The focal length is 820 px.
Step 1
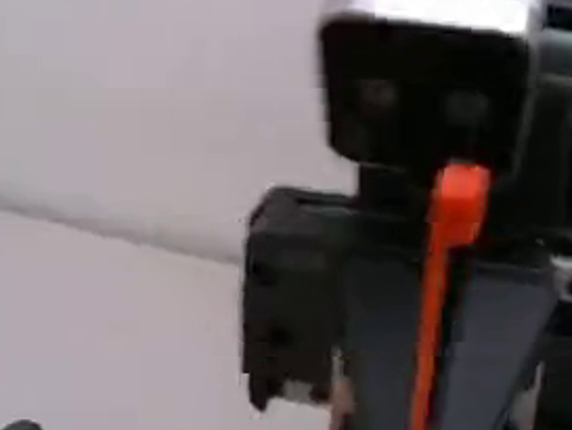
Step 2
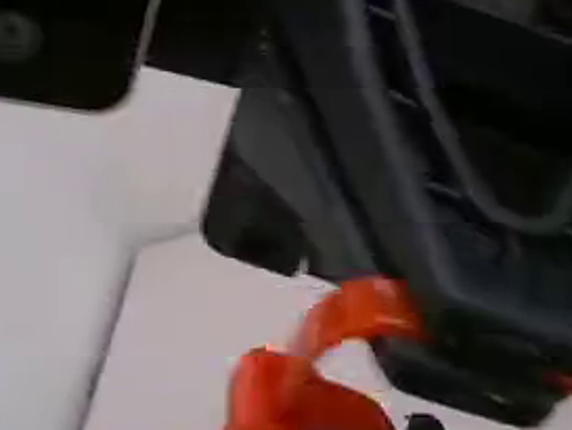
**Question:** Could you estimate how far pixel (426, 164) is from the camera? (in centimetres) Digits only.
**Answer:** 7.9

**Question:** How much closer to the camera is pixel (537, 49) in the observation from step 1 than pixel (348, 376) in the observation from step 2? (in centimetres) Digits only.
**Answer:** 56.2

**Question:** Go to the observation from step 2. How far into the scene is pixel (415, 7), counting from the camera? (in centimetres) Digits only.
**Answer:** 11.1

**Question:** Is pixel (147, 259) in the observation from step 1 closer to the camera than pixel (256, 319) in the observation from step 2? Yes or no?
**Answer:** No.

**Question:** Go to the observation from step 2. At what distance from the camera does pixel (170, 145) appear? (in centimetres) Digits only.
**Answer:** 97.2

